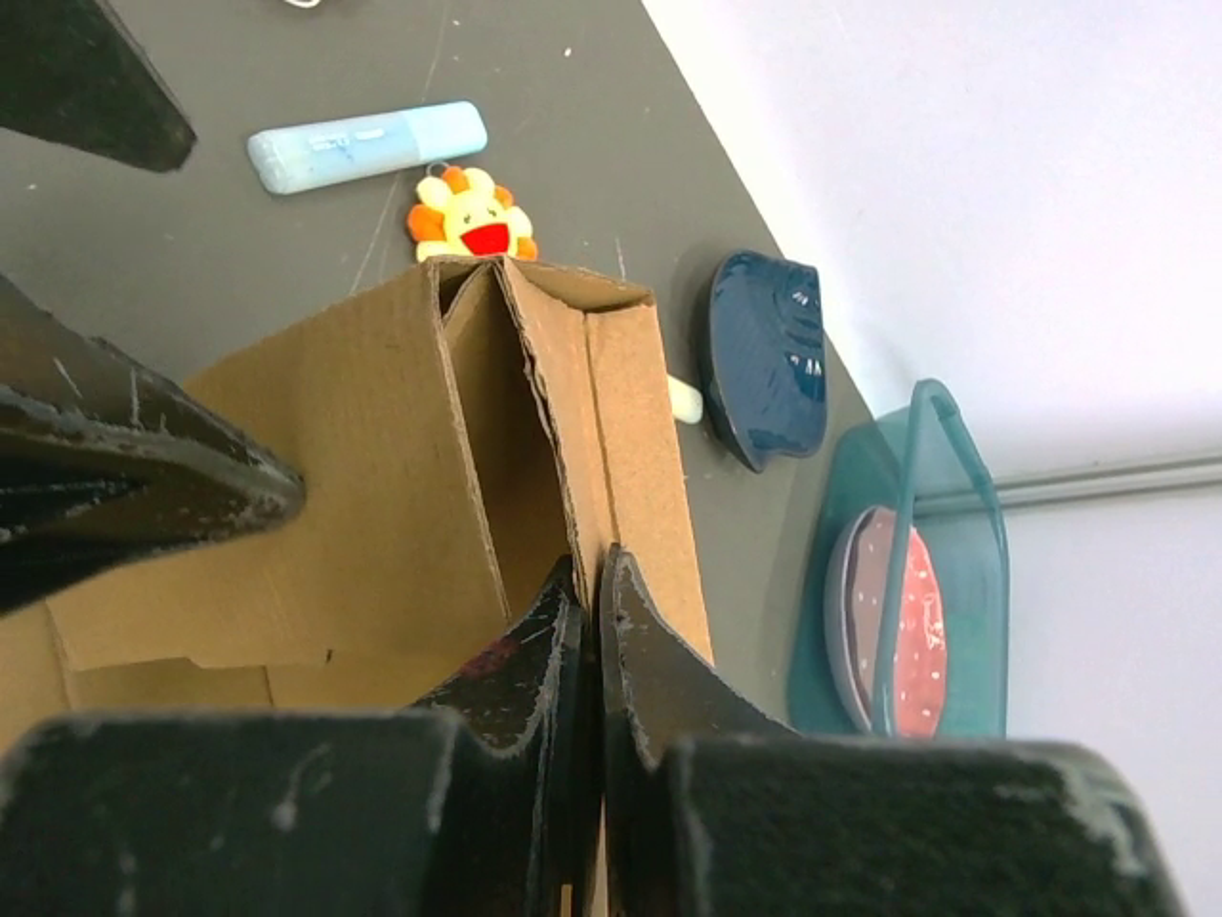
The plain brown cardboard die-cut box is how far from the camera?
4.9 in or so.

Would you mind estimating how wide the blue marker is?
Around 1.0 in across.

